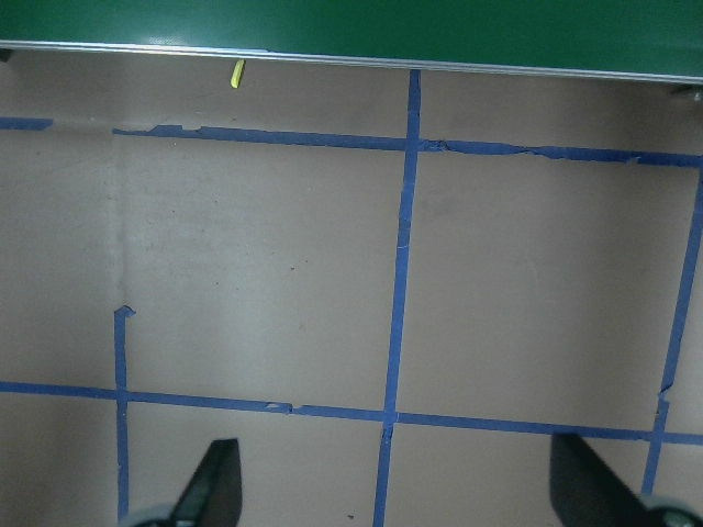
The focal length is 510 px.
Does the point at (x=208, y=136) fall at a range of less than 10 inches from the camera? No.
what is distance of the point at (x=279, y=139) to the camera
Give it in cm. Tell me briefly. The camera is separated from the point at (x=279, y=139) by 41.8 centimetres.
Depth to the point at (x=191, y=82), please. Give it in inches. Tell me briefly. In this image, the depth of the point at (x=191, y=82) is roughly 16.3 inches.
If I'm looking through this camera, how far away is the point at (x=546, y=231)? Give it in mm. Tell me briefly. The distance between the lens and the point at (x=546, y=231) is 422 millimetres.
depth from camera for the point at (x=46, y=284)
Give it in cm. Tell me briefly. The range from the camera to the point at (x=46, y=284) is 45.0 centimetres.
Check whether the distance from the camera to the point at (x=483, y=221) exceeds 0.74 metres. No.
